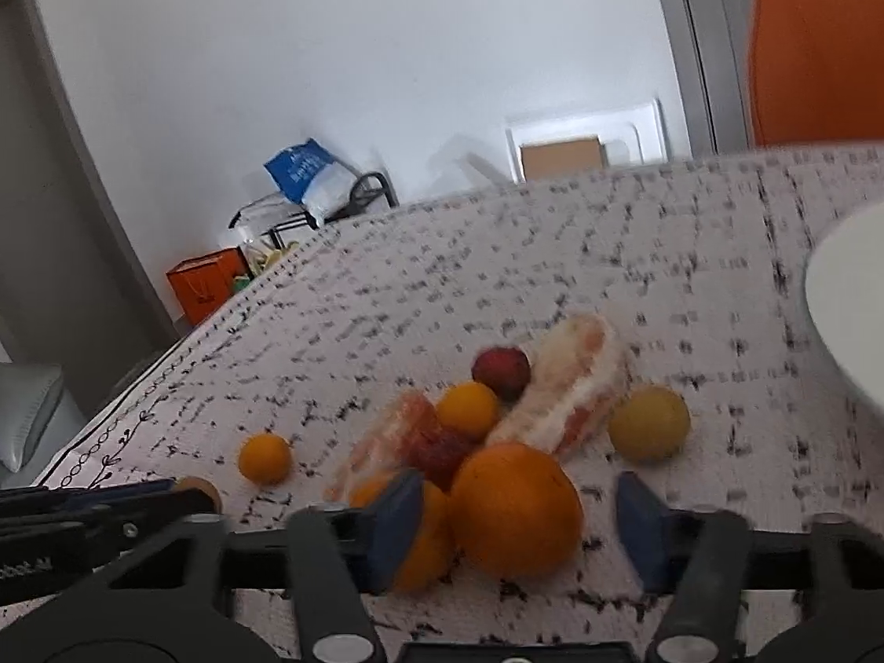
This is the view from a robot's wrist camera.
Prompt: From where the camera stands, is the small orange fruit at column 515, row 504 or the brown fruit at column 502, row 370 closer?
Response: the small orange fruit

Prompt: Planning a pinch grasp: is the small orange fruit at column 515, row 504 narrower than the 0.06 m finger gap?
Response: yes

